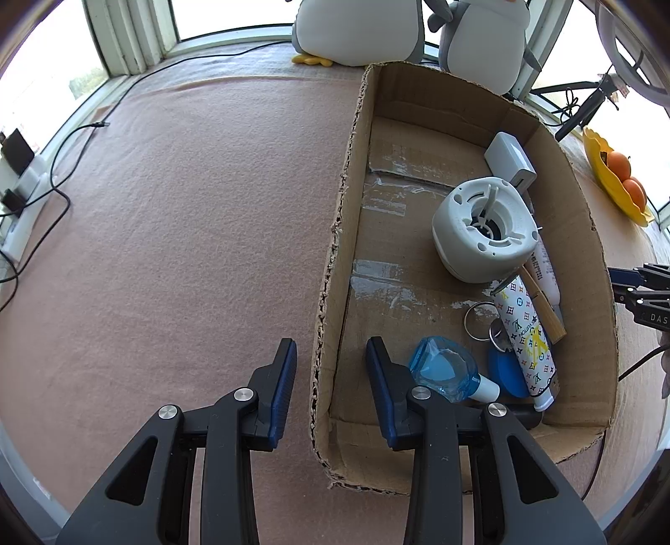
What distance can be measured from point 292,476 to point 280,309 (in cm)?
9.5

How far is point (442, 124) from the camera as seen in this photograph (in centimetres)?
19.5

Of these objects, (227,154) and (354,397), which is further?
(227,154)

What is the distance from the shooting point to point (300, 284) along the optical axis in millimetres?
148

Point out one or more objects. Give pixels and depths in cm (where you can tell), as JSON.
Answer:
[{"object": "patterned tube", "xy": [527, 335], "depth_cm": 10.3}, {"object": "white charger", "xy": [508, 161], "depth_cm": 15.4}, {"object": "cardboard box", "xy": [335, 234]}, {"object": "white round appliance", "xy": [485, 231], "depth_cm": 12.4}, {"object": "clear blue bottle", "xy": [443, 369]}]

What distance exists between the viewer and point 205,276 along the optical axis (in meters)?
0.147

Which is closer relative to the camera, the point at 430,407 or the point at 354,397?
the point at 430,407

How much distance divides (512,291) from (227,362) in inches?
6.14

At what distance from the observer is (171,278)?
0.145 metres

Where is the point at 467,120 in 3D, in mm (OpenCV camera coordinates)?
(129, -148, 183)

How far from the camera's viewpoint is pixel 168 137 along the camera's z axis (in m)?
0.195

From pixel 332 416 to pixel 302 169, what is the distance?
16.3 centimetres

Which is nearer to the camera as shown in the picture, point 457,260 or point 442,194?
point 457,260

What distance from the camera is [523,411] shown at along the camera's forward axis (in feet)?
0.343

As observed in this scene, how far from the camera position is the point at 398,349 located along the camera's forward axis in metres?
0.132

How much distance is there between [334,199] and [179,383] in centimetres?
15.2

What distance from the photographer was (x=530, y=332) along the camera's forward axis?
0.340 feet

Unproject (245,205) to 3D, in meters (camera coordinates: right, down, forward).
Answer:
(-0.057, -0.050, 0.166)
